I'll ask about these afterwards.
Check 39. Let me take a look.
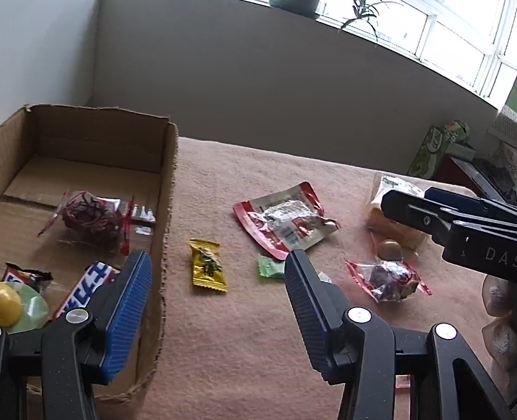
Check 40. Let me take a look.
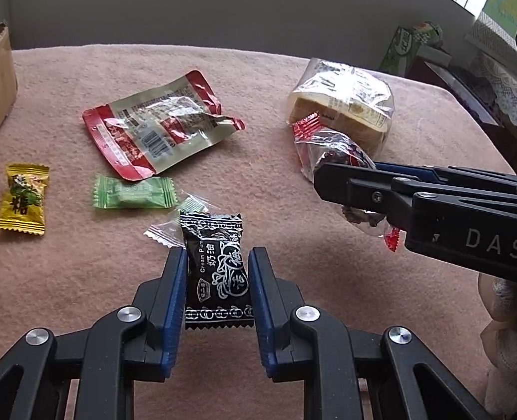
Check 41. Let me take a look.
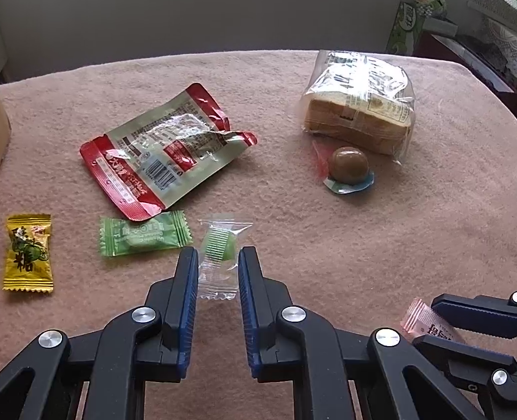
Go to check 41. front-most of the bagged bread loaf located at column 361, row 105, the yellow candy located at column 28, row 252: The yellow candy
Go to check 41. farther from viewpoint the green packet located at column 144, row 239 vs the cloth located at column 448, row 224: The cloth
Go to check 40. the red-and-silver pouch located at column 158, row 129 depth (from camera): 0.19 m
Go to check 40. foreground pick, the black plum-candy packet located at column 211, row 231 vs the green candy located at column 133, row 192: The black plum-candy packet
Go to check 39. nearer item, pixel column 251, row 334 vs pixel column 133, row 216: Pixel column 251, row 334
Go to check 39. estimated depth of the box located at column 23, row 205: 0.21 m
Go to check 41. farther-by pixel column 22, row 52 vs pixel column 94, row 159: 0.31 m
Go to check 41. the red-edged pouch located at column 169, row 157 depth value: 0.17 m
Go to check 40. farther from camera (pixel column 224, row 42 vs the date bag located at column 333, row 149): Pixel column 224, row 42
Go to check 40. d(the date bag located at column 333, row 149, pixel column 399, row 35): 0.93 m
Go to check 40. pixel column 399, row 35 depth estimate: 0.79 m
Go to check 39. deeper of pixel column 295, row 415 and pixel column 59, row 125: Pixel column 59, row 125
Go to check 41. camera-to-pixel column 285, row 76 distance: 0.27 m
